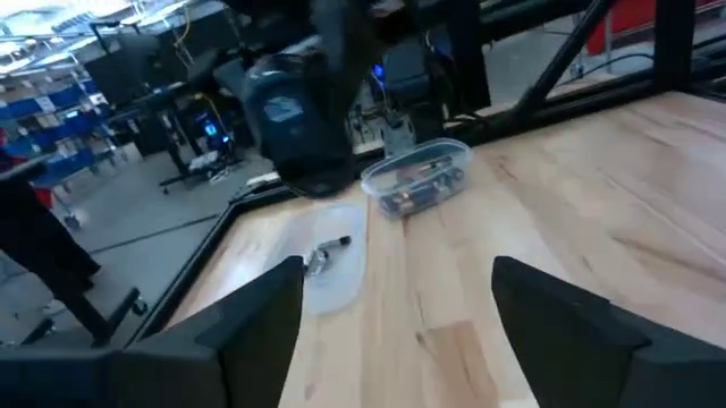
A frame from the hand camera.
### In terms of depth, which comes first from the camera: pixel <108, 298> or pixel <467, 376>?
Pixel <467, 376>

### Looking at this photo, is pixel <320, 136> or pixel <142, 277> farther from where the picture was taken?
Pixel <142, 277>

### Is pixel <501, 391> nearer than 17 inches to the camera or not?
Yes

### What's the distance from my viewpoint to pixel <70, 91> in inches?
153.3 inches

